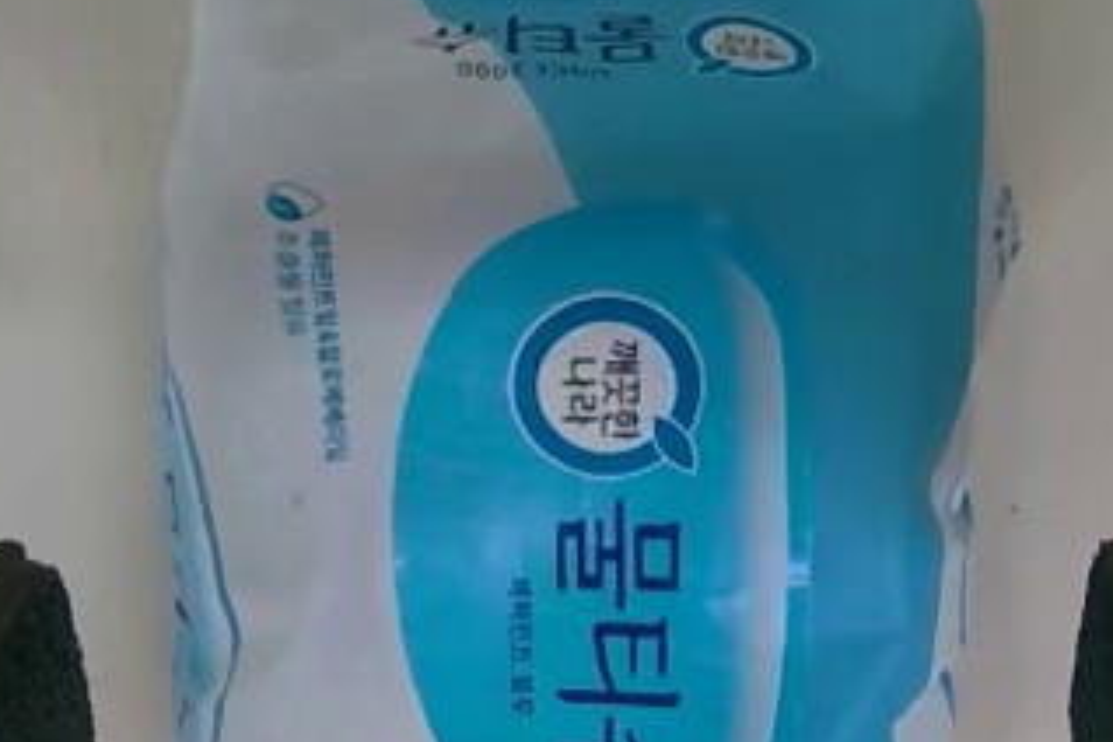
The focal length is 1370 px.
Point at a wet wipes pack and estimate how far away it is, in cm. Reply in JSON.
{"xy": [586, 264], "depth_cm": 12.0}
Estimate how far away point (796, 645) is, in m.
0.13
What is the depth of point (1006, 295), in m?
0.18
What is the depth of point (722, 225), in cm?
12.2
